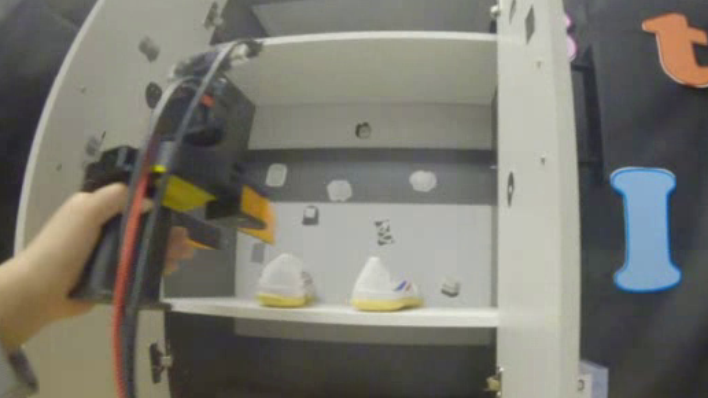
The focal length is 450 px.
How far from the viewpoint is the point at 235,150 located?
903 mm

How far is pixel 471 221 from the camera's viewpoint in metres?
0.836

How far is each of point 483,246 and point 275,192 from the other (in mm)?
446

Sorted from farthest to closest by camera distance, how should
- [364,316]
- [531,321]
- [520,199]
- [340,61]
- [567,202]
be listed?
1. [340,61]
2. [364,316]
3. [520,199]
4. [531,321]
5. [567,202]

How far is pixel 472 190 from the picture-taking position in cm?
85.0

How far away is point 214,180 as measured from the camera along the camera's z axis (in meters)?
0.353

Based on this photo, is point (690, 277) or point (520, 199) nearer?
point (520, 199)

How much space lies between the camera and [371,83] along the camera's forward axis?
0.830m

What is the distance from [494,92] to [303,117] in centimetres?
40.5

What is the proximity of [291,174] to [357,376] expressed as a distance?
0.475 meters

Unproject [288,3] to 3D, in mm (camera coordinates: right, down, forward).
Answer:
(-158, -446, 811)

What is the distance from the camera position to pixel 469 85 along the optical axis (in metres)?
0.797

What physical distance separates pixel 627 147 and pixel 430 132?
0.470m

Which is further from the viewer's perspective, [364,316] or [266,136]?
[266,136]

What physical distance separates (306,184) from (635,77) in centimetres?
85.2

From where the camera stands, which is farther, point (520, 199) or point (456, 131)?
point (456, 131)

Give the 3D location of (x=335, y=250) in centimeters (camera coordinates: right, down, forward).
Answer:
(-3.9, 11.4, 87.0)

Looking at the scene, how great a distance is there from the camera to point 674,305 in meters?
0.755

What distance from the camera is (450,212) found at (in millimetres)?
848

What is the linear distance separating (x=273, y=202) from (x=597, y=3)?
105.3cm

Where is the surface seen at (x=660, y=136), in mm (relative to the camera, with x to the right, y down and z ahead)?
(715, -196, 854)

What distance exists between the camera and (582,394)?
44.1 cm

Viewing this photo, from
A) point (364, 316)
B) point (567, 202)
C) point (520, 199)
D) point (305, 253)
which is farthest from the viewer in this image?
point (305, 253)
